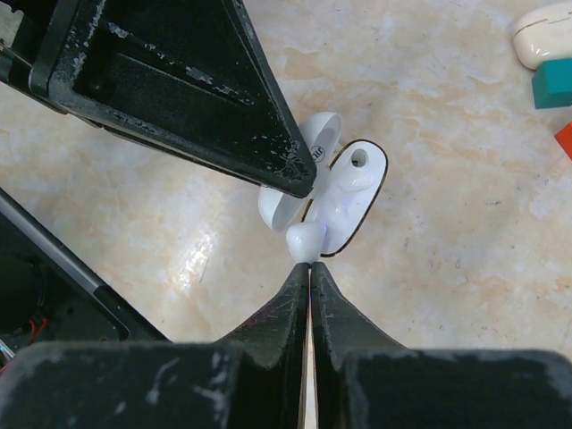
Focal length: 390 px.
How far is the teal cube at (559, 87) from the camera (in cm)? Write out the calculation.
Actual span ≈ 3.3 cm
Endpoints: (556, 60), (561, 106)
Span in pixels = √((561 − 556)² + (106 − 60)²) = 46 px
Depth = focal length × actual span / span in pixels = 390 × 3.3 / 46 = 28.0 cm
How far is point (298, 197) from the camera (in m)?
0.141
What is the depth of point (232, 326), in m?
0.297
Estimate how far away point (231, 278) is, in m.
0.303
